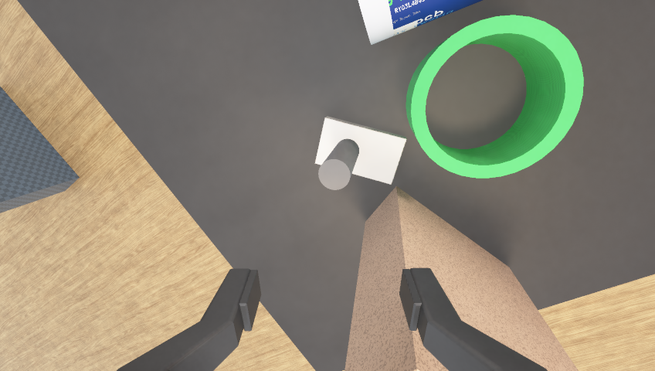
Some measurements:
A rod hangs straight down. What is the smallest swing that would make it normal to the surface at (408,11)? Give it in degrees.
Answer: 52 deg
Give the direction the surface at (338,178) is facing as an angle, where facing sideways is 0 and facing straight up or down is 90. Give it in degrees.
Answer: 90 deg
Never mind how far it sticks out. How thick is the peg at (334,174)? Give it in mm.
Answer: 20mm
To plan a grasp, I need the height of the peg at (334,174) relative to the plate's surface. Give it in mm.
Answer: 66mm
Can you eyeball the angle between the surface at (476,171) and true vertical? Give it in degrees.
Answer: 90 deg
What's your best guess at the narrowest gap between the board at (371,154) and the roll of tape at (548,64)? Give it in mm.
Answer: 7mm
